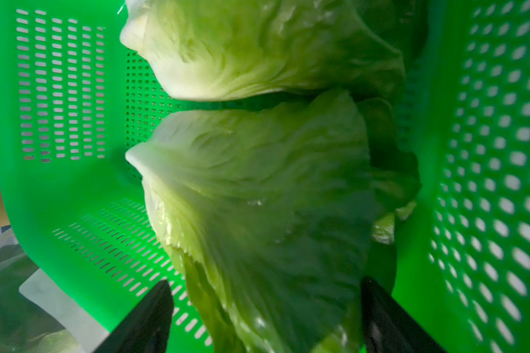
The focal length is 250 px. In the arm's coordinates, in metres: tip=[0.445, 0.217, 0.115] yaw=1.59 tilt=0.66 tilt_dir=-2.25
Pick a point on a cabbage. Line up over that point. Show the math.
Cabbage: pixel (241, 25)
Going straight down, the gripper lands at: (260, 288)
Gap right in the picture ~ -0.006 m
Gap up in the picture ~ 0.092 m
Picture right, in the arm's axes = (cos(yaw), sin(yaw)) = (cos(1.59), sin(1.59)) = (-0.019, 1.000)
Picture up, in the arm's axes = (-sin(yaw), cos(yaw)) = (-1.000, -0.019)
Move = gap right * picture right + gap up * picture up = -0.006 * (-0.019, 1.000) + 0.092 * (-1.000, -0.019) = (-0.092, -0.008) m
Goal = tip + move = (0.445, 0.217) + (-0.092, -0.008) = (0.353, 0.209) m
Length of the move = sqrt((-0.092)**2 + (-0.008)**2) = 0.092 m
Lined up already (within 0.02 m)? 0.092 >= 0.02, so no
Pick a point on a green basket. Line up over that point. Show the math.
Green basket: pixel (505, 106)
Going straight down, the gripper lands at: (260, 288)
Gap right in the picture ~ 0.078 m
Gap up in the picture ~ 0.066 m
Picture right, in the arm's axes = (cos(yaw), sin(yaw)) = (cos(1.59), sin(1.59)) = (-0.019, 1.000)
Picture up, in the arm's axes = (-sin(yaw), cos(yaw)) = (-1.000, -0.019)
Move = gap right * picture right + gap up * picture up = 0.078 * (-0.019, 1.000) + 0.066 * (-1.000, -0.019) = (-0.067, 0.077) m
Goal = tip + move = (0.445, 0.217) + (-0.067, 0.077) = (0.378, 0.294) m
Length of the move = sqrt((-0.067)**2 + 0.077**2) = 0.102 m
Lined up already (within 0.02 m)? 0.102 >= 0.02, so no
